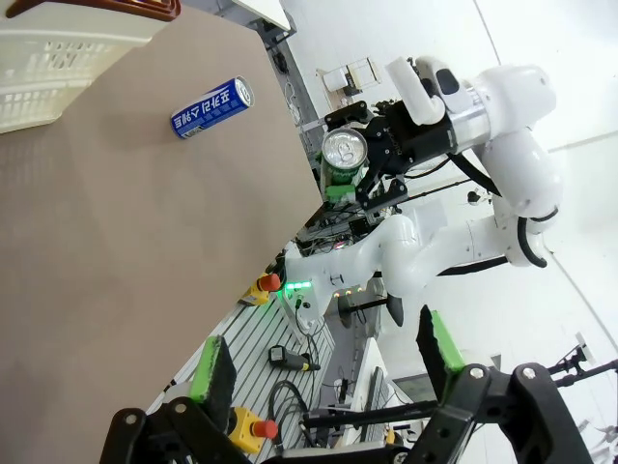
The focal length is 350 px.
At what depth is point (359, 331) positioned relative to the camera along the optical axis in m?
4.031

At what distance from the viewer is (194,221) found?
0.518m

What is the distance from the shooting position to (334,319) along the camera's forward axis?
3448 millimetres

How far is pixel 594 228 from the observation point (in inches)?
144.39

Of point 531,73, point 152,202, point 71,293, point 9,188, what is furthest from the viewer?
point 152,202

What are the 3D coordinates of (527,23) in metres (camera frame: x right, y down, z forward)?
(2.536, -2.495, 2.971)

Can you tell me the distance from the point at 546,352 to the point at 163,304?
3.347m

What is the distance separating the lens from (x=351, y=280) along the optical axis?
0.951 m

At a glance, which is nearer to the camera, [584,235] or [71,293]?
[71,293]

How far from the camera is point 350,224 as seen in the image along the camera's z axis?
2.765m

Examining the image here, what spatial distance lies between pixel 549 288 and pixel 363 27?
373.7 cm

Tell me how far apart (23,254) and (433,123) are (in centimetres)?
43.1

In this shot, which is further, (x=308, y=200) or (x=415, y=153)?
(x=308, y=200)

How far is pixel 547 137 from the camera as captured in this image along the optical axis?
3497mm

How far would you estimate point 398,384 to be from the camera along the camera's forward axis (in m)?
1.093

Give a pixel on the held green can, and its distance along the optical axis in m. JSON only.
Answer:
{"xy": [343, 154], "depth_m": 0.393}

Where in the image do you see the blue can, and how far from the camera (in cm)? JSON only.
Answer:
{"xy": [212, 106], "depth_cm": 48.5}

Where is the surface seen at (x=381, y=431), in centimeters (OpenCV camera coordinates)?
(25.6, 69.1, 110.5)

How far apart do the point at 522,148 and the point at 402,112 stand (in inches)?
6.73
